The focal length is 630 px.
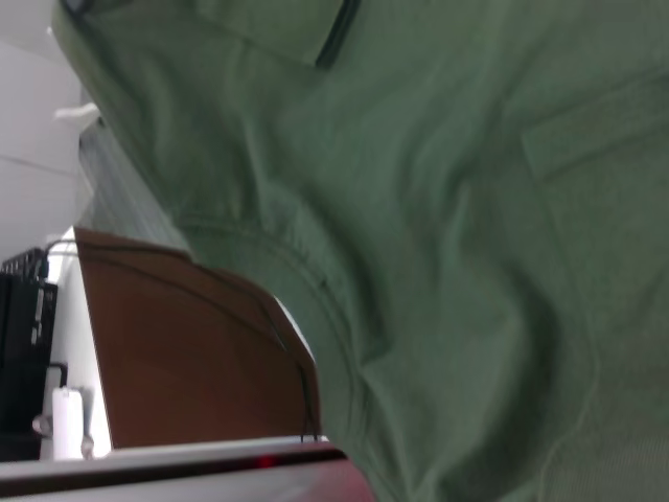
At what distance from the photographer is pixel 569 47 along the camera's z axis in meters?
0.251

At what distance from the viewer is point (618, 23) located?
0.242 meters

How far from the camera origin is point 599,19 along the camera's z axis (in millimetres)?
247

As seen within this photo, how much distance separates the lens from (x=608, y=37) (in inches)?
9.57

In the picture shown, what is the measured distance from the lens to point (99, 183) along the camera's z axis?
52.99 inches

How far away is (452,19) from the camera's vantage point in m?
0.292

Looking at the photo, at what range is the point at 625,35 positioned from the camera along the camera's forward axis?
0.239 metres
